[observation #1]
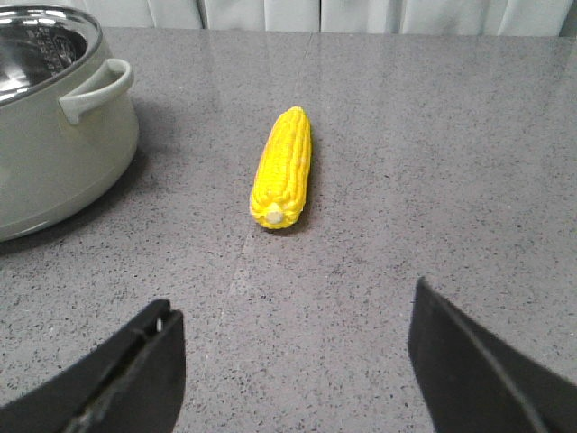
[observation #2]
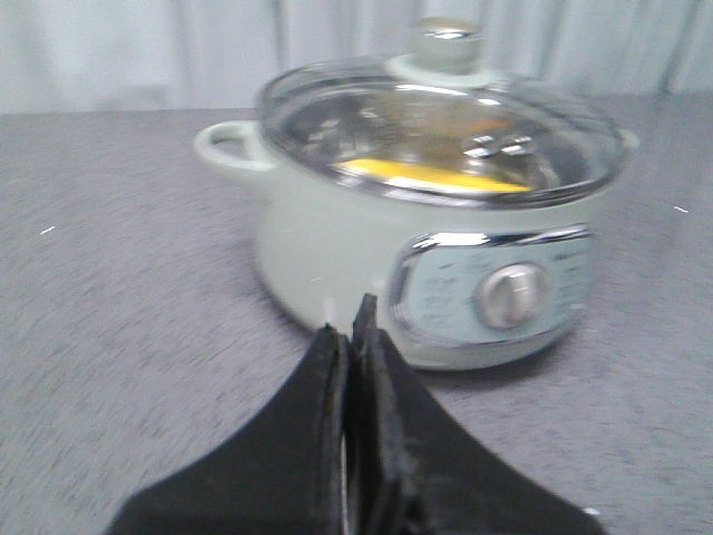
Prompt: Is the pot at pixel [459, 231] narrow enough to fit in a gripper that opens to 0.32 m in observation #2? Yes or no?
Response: yes

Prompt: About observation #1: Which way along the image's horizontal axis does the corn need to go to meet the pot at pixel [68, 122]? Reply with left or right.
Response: left

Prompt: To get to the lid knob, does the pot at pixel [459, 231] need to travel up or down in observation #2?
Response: up

